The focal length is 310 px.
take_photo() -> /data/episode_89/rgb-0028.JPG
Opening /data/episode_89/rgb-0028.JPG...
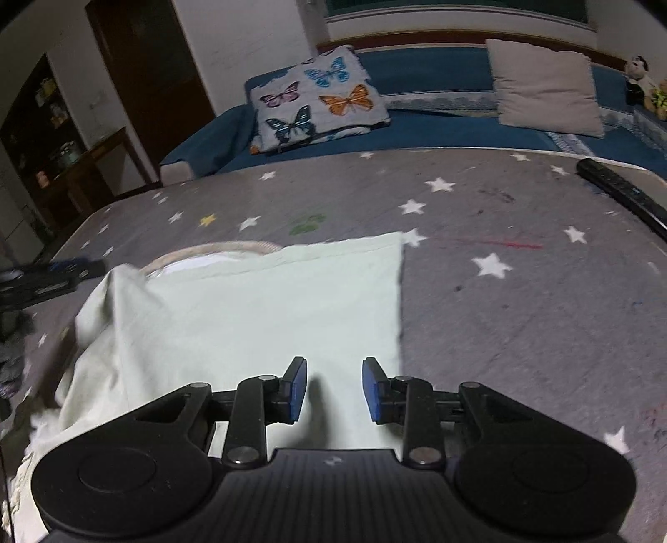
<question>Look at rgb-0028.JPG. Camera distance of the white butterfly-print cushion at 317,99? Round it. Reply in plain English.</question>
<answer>126 centimeters.</answer>
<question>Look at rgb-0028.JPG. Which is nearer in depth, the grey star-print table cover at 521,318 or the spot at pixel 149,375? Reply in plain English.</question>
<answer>I'd say the grey star-print table cover at 521,318.</answer>
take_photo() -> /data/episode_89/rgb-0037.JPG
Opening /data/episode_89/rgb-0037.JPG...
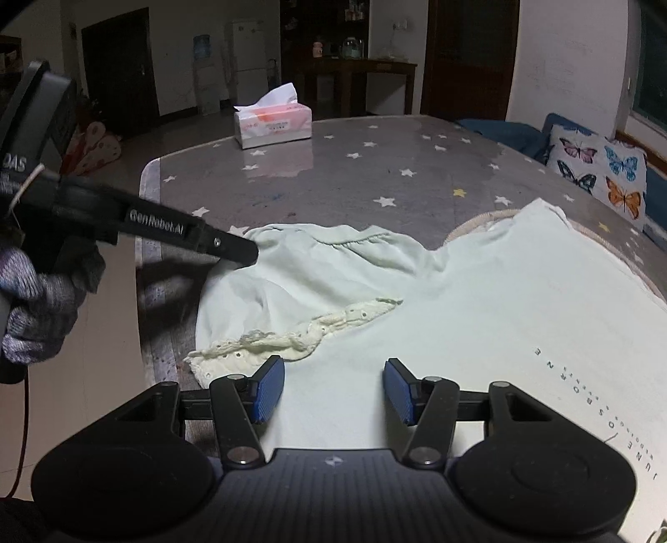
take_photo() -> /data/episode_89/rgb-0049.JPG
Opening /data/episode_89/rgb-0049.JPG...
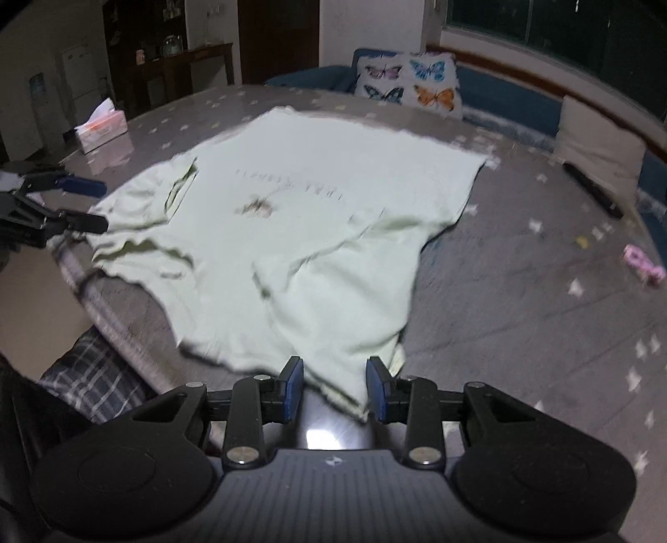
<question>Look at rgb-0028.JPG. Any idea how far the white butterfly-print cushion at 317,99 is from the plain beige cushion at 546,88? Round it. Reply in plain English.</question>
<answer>About 112 centimeters.</answer>
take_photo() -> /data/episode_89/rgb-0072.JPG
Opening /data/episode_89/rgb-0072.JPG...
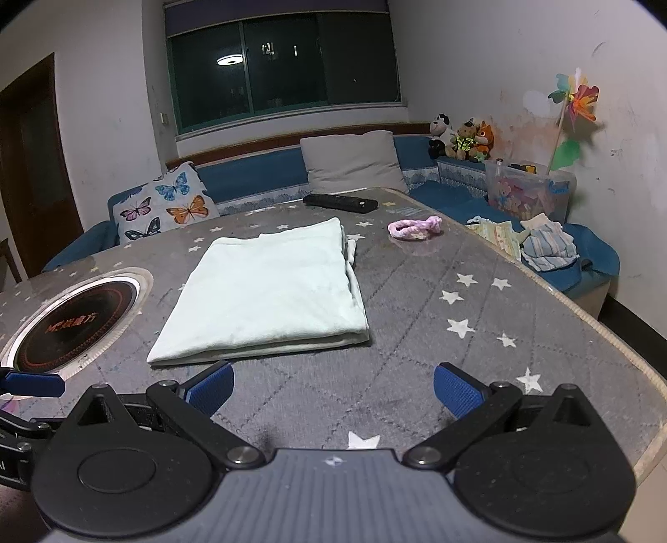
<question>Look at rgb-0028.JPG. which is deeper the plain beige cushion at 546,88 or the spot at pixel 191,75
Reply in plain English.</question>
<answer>The spot at pixel 191,75, I'd say.</answer>
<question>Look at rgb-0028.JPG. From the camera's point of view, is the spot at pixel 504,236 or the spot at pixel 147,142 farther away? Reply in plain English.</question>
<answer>My answer is the spot at pixel 147,142.</answer>
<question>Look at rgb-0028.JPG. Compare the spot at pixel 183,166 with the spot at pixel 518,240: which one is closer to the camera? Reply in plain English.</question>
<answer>the spot at pixel 518,240</answer>
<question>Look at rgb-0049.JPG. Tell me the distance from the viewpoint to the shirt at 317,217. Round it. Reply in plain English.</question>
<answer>Roughly 29 centimeters from the viewpoint.</answer>
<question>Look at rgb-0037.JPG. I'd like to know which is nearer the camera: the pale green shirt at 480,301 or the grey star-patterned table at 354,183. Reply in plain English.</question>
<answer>That's the pale green shirt.</answer>
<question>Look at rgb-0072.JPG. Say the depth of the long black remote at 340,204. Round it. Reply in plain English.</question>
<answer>It's 56 centimeters away.</answer>
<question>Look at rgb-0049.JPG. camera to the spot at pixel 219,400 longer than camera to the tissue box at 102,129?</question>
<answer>Nope</answer>
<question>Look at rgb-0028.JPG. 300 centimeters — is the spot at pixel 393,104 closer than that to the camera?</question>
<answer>Yep</answer>
